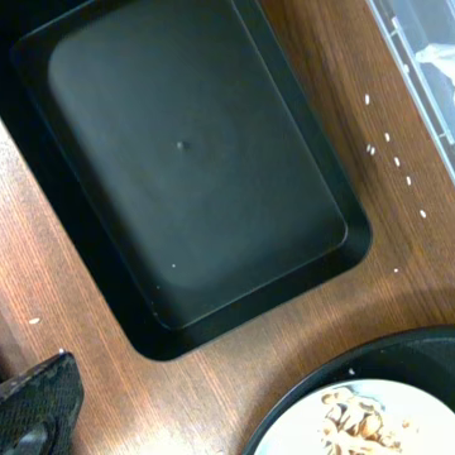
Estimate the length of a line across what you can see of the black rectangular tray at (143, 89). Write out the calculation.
Physical span ≈ 19.5 cm
Edges: (46, 195), (290, 70)
Apparent span = sqrt((290 - 46)^2 + (195 - 70)^2) = 274 px
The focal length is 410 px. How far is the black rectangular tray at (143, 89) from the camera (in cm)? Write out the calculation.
Depth = focal length * physical span / apparent span = 410 * 19.5 / 274 = 29.2 cm
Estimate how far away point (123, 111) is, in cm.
30.9
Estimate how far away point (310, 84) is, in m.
0.313
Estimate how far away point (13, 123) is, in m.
0.286
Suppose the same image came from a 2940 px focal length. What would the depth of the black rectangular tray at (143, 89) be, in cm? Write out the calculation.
Depth = focal length * physical span / apparent span = 2940 * 19.5 / 274 = 209.2 cm
